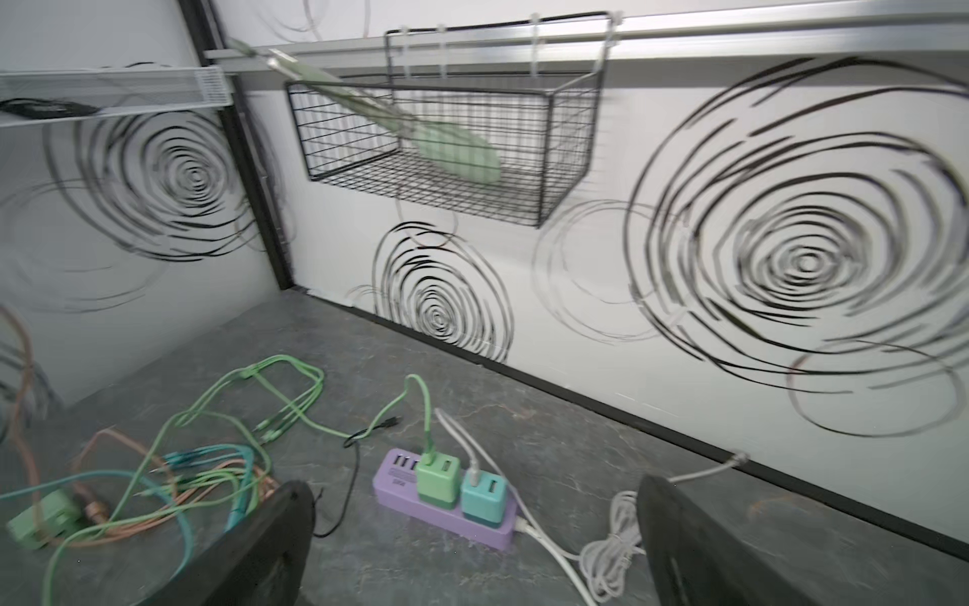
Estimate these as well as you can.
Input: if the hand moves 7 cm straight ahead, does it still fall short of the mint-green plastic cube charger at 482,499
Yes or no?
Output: Yes
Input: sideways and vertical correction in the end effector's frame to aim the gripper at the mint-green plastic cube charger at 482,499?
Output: Move the gripper 1.1 cm to the right and 21.1 cm down.
